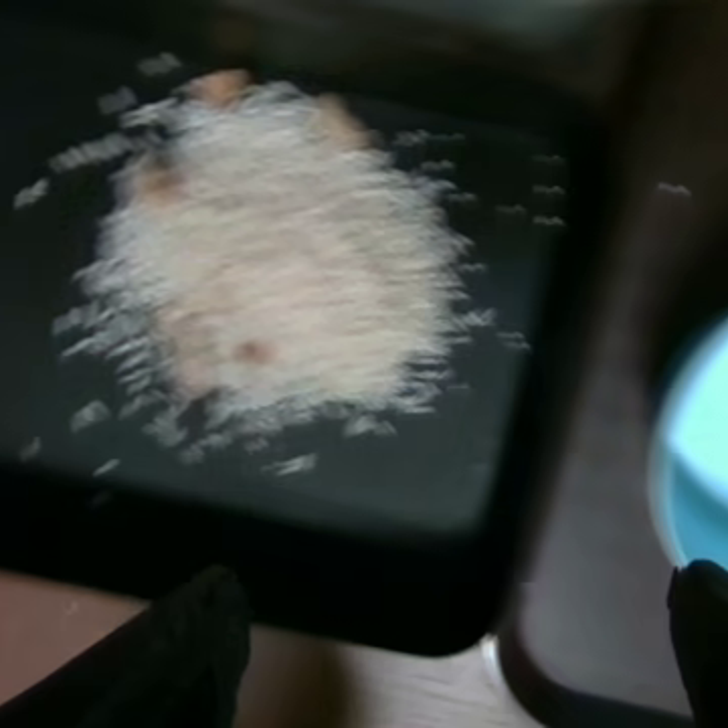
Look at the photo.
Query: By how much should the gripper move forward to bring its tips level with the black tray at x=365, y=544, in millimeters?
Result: Depth-wise, along the approach, the black tray at x=365, y=544 lies in front of the fingers by 127 millimeters.
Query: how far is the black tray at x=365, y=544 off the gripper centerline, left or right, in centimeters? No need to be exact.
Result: The sideways correction needed to align the end effector with the black tray at x=365, y=544 is 3 centimeters left.
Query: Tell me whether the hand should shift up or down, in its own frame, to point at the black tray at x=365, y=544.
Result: For pointing at the black tray at x=365, y=544, the required vertical shift in the gripper's frame is down.
